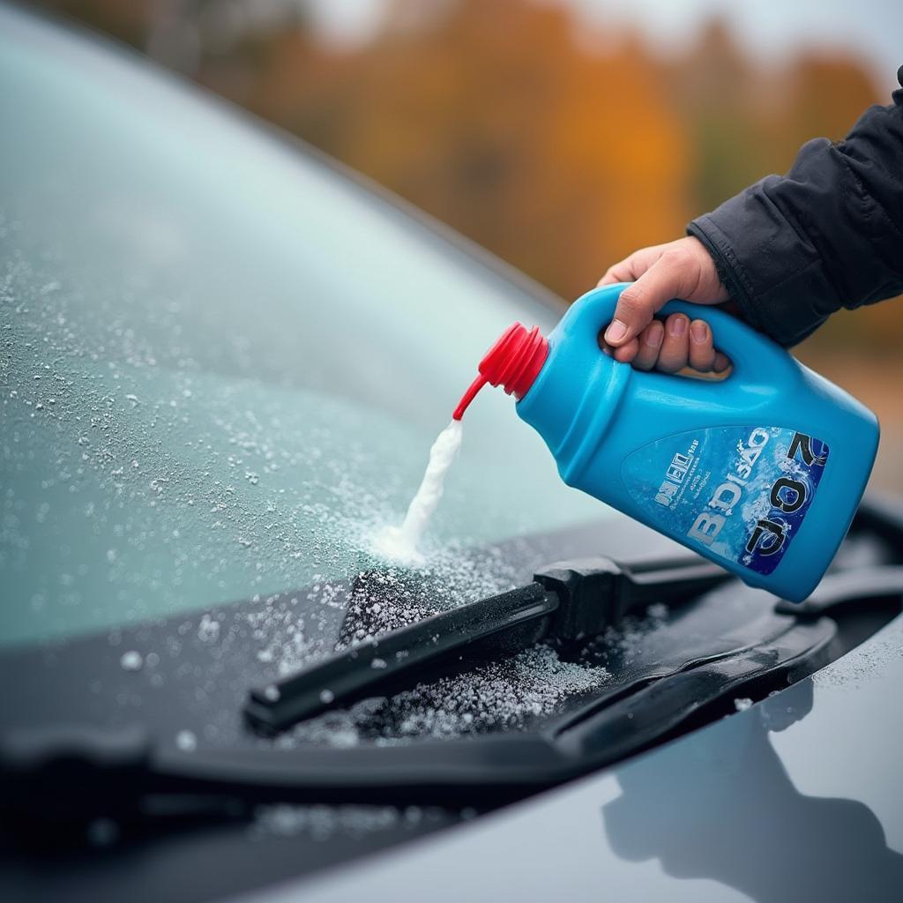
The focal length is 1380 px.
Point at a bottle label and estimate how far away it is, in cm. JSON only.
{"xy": [729, 488], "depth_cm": 93.0}
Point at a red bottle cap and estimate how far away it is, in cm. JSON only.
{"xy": [510, 365], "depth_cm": 90.7}
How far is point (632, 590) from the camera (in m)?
0.941
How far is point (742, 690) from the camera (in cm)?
83.9
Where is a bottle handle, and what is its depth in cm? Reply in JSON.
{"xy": [721, 324], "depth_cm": 96.0}
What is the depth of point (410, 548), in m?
0.914
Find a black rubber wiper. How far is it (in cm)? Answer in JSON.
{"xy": [483, 633], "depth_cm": 82.2}
